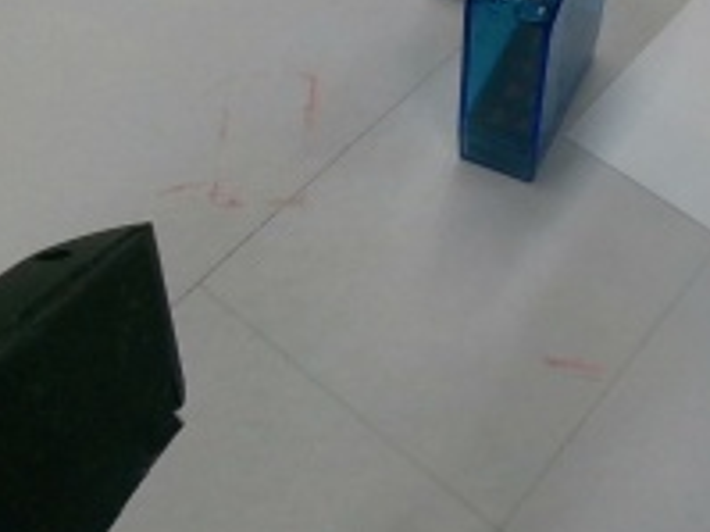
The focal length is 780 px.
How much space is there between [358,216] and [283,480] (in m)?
0.07

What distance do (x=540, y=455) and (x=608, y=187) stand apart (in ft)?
0.24

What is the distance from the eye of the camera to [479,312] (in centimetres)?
18.3

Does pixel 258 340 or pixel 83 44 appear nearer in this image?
pixel 258 340

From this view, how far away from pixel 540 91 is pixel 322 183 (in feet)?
0.20

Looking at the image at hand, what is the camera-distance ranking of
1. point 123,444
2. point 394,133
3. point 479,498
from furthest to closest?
1. point 394,133
2. point 479,498
3. point 123,444

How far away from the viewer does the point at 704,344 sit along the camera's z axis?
0.562 feet

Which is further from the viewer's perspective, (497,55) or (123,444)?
(497,55)

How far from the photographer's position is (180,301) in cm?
19.4

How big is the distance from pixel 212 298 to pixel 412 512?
0.07 metres

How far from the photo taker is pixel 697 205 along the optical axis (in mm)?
190

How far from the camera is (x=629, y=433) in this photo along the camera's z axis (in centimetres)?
16.4

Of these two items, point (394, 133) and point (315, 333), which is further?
point (394, 133)

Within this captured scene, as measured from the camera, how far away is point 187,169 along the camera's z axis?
21.2cm

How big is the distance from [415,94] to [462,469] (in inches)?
4.11

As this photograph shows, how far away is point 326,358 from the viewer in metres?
0.18

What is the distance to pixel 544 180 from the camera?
7.81 inches

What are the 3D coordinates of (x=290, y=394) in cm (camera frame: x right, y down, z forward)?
(-1.4, 2.9, 17.9)

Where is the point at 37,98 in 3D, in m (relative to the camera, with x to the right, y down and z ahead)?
(-0.082, -0.044, 0.229)

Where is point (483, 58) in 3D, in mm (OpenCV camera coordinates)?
(29, -45, 172)

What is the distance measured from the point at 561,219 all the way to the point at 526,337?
0.03 m

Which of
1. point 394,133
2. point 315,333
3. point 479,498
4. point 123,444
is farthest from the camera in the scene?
point 394,133

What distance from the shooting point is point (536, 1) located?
155mm
